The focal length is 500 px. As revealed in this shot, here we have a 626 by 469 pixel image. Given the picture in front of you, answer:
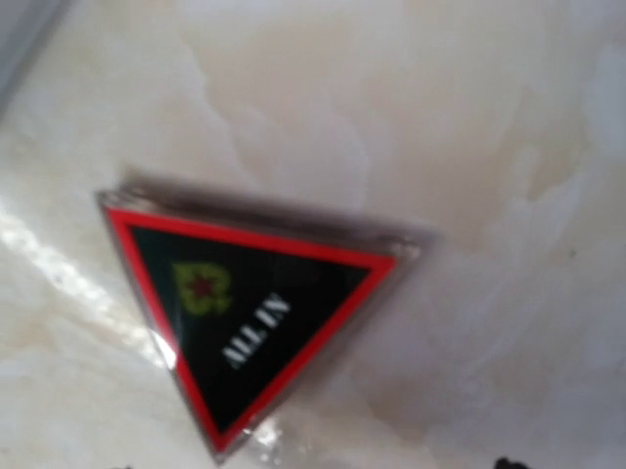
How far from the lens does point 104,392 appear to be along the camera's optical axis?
11.9cm

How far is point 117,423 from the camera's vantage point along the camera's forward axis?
121 mm

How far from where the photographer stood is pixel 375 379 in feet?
0.38

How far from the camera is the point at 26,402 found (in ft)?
0.40

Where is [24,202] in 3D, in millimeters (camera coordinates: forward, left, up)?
(111, 69, 8)

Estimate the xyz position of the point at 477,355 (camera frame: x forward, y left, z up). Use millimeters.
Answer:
(113, -40, -28)

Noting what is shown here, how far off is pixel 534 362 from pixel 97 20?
0.13 m

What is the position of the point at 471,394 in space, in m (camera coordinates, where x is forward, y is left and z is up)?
(0.115, -0.040, -0.039)

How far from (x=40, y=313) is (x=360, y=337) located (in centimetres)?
8.0

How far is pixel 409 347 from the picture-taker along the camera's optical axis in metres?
0.11

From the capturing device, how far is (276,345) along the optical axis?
0.10m

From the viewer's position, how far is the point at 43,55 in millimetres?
105

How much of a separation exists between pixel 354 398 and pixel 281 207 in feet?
0.16

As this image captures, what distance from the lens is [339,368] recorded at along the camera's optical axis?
11.5 cm

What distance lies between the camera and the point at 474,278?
0.11 meters

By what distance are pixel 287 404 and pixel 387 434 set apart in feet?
0.09

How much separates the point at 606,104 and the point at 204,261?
0.10 m
